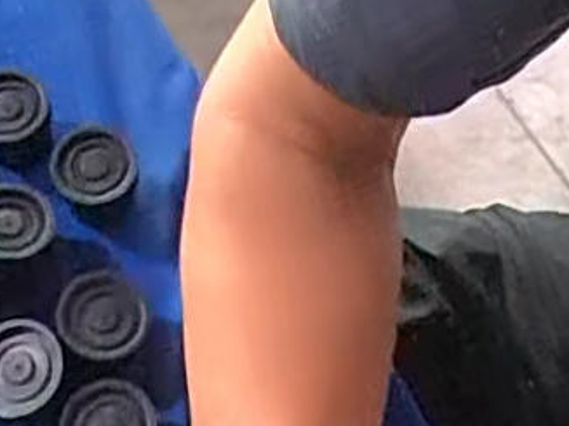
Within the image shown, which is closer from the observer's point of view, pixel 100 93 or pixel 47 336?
pixel 47 336

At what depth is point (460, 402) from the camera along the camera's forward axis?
0.51m

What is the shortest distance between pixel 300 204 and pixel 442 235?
0.20m

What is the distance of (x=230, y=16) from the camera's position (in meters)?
1.38

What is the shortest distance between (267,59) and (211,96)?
0.03 m

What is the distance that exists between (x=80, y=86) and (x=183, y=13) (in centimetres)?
92.1

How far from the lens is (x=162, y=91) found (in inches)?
17.97

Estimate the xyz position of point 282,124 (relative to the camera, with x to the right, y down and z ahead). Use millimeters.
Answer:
(-1, -32, 369)

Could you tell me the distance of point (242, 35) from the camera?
14.93 inches

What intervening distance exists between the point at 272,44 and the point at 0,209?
0.422 feet

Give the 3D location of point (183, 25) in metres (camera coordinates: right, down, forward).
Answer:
(-0.135, -0.251, 1.346)

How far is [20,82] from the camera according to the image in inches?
16.80

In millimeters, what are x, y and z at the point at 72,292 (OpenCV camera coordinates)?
(-82, 31, 388)

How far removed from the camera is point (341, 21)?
323mm

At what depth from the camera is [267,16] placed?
368 mm

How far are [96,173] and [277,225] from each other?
0.10m

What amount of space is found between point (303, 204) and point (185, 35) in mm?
1019

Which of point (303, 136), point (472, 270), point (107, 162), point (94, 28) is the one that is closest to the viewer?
point (303, 136)

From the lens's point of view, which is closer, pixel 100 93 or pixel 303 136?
pixel 303 136

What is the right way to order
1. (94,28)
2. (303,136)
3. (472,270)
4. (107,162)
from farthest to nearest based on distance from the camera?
(472,270)
(94,28)
(107,162)
(303,136)

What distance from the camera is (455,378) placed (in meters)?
0.51

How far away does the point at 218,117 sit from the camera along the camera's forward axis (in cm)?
37.4

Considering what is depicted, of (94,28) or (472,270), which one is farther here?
(472,270)
